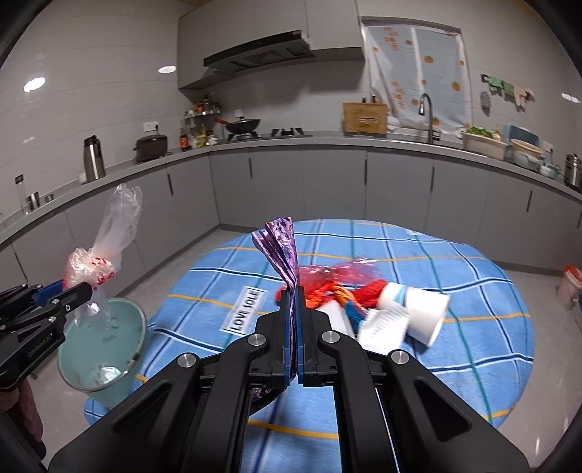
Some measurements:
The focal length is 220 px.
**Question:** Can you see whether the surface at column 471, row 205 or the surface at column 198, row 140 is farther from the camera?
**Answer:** surface at column 198, row 140

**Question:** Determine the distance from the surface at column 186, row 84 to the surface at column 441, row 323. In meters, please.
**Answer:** 2.53

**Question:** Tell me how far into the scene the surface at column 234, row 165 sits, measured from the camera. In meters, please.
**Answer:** 1.66

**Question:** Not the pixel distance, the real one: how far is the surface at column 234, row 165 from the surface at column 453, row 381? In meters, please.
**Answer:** 1.78

